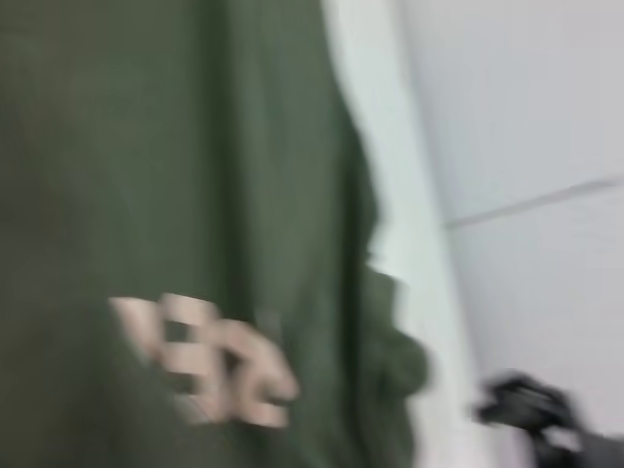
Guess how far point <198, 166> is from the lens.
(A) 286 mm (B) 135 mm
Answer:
A
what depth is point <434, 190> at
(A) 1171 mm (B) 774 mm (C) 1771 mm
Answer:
B
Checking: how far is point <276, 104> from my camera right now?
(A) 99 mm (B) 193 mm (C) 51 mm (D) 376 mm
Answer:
D
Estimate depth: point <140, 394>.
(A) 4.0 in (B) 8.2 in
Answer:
B
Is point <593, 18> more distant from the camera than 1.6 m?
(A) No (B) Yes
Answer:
A
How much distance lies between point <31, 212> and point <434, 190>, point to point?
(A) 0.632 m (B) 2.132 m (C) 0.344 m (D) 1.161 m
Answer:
A
